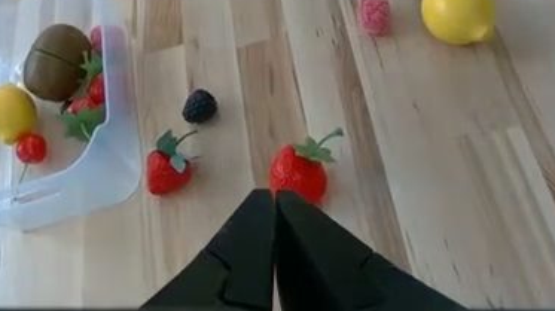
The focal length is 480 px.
Which side of the brown kiwi is its far side from the gripper, left or right, as the camera sees it?
a: left
b: right
Answer:
a
To spot the yellow lemon near the end of an edge-to-edge sweep of the photo, should the sweep begin at the left or right edge?
a: right
b: left
Answer:
a
Suppose I rotate this shot 90° clockwise to make it portrait. Will the brown kiwi sit higher or lower in the frame than the pink berry near 374,12?
a: higher
b: lower
Answer:
a
Suppose the pink berry near 374,12 stays put and the dark berry near 201,106 is blown toward it. Would the dark berry near 201,106 drift to the right in the photo?
a: no
b: yes
Answer:
b
Suppose the lens faces south horizontally: is the yellow lemon more to the west or east of the image centre?
a: west
b: east
Answer:
b
A caption banner slides in from one edge of the photo. From which edge, bottom or top, must it come to cover the pink berry near 374,12 before the yellow lemon?
a: top
b: bottom
Answer:
a
